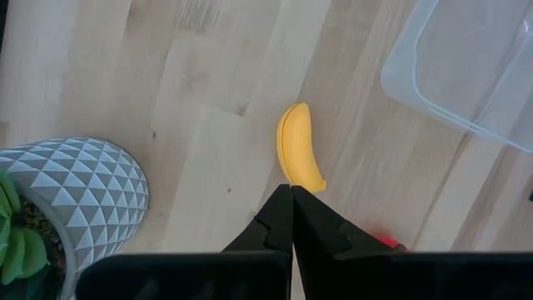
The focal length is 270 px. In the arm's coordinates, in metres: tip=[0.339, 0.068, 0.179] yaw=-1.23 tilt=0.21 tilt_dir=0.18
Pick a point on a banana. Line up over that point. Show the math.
Banana: pixel (299, 154)
Spot straight below the gripper: (273, 147)
Gap right in the picture ≈ 0.024 m
Gap up in the picture ≈ -0.005 m
Picture right, in the arm's axes = (cos(yaw), sin(yaw)) = (cos(-1.23), sin(-1.23)) = (0.334, -0.942)
Picture up, in the arm's axes = (-sin(yaw), cos(yaw)) = (0.942, 0.334)
Move = gap right × picture right + gap up × picture up = 0.024 × (0.334, -0.942) + (-0.005) × (0.942, 0.334) = (0.003, -0.024) m
Goal = tip + move = (0.339, 0.068) + (0.003, -0.024) = (0.342, 0.044) m
Length of the move = √(0.003² + (-0.024)²) = 0.024 m
Lined up before moving (within 0.02 m)? 0.024 ≥ 0.02, so no
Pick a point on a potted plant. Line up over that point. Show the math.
Potted plant: pixel (58, 209)
Spot straight below the gripper: (273, 147)
Gap right in the picture ≈ -0.145 m
Gap up in the picture ≈ -0.026 m
Picture right, in the arm's axes = (cos(yaw), sin(yaw)) = (cos(-1.23), sin(-1.23)) = (0.334, -0.942)
Picture up, in the arm's axes = (-sin(yaw), cos(yaw)) = (0.942, 0.334)
Move = gap right × picture right + gap up × picture up = -0.145 × (0.334, -0.942) + (-0.026) × (0.942, 0.334) = (-0.073, 0.128) m
Goal = tip + move = (0.339, 0.068) + (-0.073, 0.128) = (0.266, 0.196) m
Length of the move = √((-0.073)² + 0.128²) = 0.147 m
Lined up before moving (within 0.02 m)? 0.147 ≥ 0.02, so no
